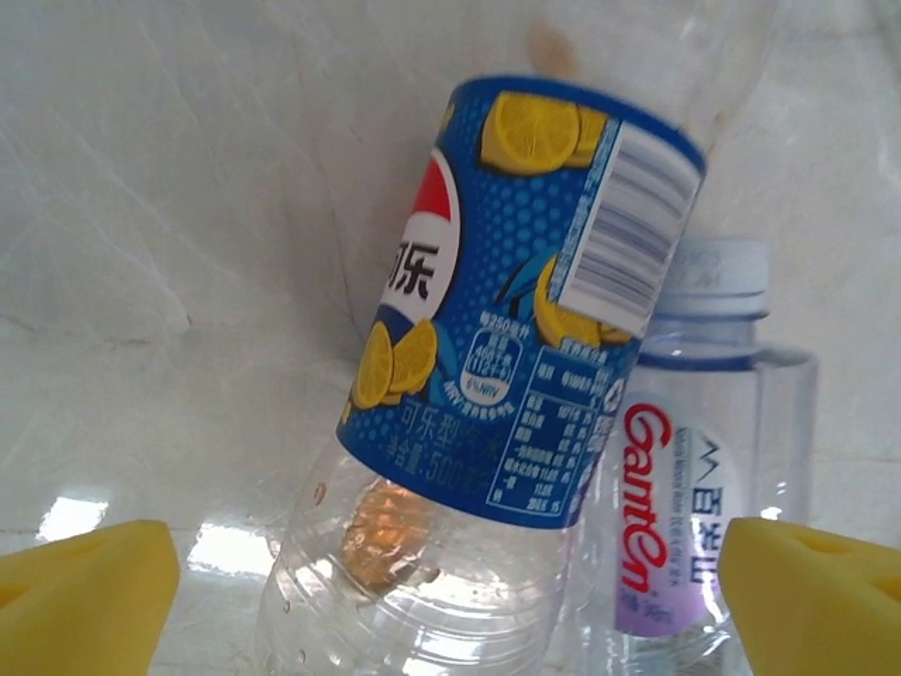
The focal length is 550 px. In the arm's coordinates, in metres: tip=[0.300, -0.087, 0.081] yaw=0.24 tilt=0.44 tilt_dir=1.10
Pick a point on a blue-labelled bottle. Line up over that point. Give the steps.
Blue-labelled bottle: pixel (521, 324)
Where the gripper would land: (435, 530)
Offset right in the image ≈ 0.015 m
Offset up in the image ≈ 0.036 m
Image right, in the arm's axes = (cos(yaw), sin(yaw)) = (cos(0.24), sin(0.24)) = (0.971, 0.238)
Image up, in the arm's axes = (-sin(yaw), cos(yaw)) = (-0.238, 0.971)
Move = offset right × image right + offset up × image up = 0.015 × (0.971, 0.238) + 0.036 × (-0.238, 0.971) = (0.006, 0.039) m
New position = tip + move = (0.300, -0.087) + (0.006, 0.039) = (0.306, -0.048) m
Length of the move = √(0.006² + 0.039²) = 0.039 m
Lined up to begin with (within 0.02 m)? 0.039 ≥ 0.02, so no
